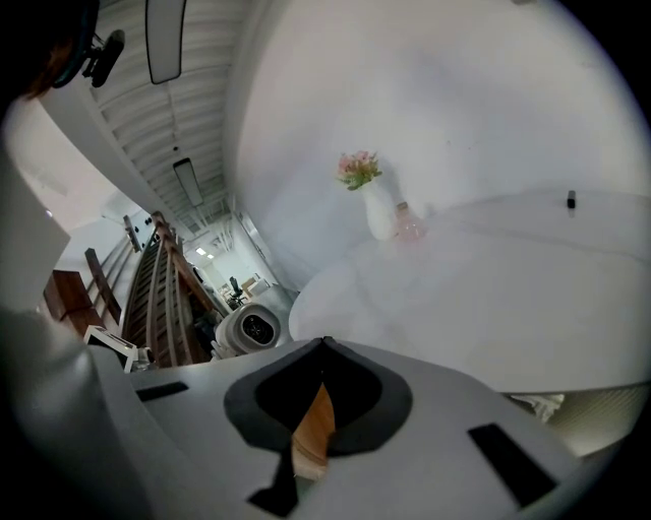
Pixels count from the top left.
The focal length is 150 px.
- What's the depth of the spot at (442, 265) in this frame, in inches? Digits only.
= 9.6
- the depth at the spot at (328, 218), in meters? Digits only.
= 0.973
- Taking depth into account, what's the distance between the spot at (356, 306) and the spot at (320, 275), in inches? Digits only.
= 10.6
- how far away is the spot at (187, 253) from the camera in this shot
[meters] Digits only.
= 3.167
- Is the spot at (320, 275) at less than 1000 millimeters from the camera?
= Yes
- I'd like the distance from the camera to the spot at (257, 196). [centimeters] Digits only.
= 157.7
